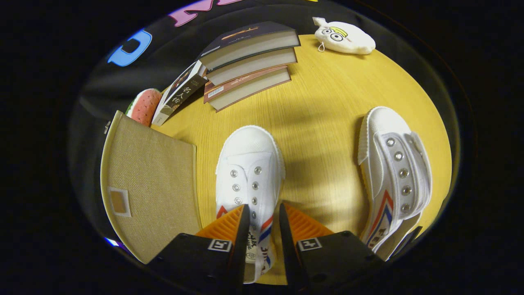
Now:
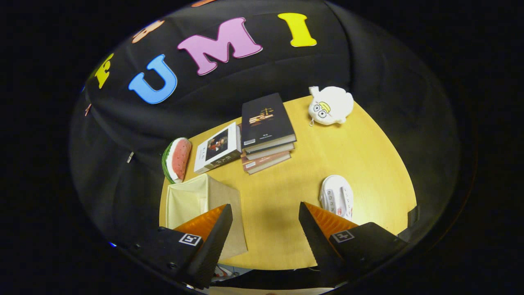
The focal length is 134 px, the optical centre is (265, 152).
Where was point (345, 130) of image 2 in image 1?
[372, 64]
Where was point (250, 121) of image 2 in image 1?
[223, 38]
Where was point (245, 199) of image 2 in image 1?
[204, 158]
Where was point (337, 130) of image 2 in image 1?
[361, 61]
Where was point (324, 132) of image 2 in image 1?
[343, 60]
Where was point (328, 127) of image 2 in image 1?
[348, 56]
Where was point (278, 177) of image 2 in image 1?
[267, 112]
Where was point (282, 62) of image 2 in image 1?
[278, 4]
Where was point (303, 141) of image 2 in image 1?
[311, 63]
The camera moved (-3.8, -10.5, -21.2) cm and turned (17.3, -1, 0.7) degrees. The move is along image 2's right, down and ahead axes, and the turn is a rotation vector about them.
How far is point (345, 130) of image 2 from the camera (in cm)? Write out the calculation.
In image 1: (372, 64)
Lens distortion: too large to triangulate
Depth: about 44.4 cm
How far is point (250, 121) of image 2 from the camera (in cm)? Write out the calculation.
In image 1: (223, 38)
Lens distortion: too large to triangulate
Depth: about 46.8 cm
